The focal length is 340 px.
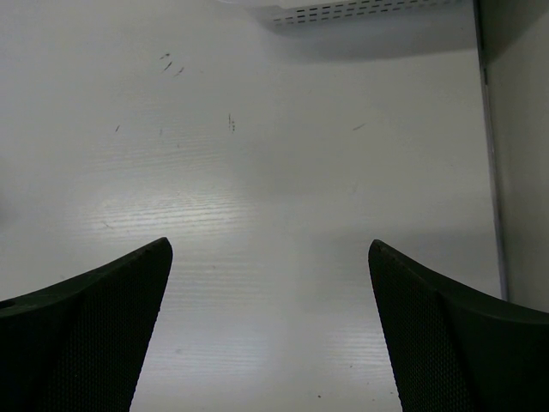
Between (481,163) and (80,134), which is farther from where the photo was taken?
(80,134)

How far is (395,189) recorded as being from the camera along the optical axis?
0.308 metres

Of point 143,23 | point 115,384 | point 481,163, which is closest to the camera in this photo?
point 115,384

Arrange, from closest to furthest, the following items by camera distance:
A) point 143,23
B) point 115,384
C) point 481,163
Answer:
point 115,384
point 481,163
point 143,23

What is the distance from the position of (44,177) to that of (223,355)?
0.257 metres

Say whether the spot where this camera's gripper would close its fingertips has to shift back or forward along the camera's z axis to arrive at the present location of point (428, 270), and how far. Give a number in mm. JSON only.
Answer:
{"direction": "back", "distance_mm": 47}

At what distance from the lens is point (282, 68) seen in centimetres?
32.2

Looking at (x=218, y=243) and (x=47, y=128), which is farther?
(x=47, y=128)

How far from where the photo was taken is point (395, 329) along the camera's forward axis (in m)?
0.112

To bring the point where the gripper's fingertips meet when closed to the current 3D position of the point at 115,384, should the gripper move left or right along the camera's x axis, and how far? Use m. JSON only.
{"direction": "left", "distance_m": 0.044}

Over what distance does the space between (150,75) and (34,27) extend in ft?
0.463

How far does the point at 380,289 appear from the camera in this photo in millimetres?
130

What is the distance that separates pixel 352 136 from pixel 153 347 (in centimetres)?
27.9

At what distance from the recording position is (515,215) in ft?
1.035

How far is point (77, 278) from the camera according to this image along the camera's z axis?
9.8cm

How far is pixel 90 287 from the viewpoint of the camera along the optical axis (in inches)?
3.53

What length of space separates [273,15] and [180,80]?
114 millimetres

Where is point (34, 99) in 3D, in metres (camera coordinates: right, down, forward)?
(-0.258, -0.108, 0.347)

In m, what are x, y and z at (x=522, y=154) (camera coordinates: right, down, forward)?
(0.216, -0.044, 0.298)

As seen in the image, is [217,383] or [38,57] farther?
[38,57]

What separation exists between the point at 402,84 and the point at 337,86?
0.060 meters

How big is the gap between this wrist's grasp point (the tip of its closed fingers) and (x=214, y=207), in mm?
186

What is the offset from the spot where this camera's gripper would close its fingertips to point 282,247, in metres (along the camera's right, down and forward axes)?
(0.006, 0.022, 0.167)

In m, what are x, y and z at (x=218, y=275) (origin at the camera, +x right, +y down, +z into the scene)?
(-0.061, 0.069, 0.322)

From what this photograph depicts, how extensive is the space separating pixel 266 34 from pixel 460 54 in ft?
0.596

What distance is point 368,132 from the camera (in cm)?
31.2

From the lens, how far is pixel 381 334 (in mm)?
305
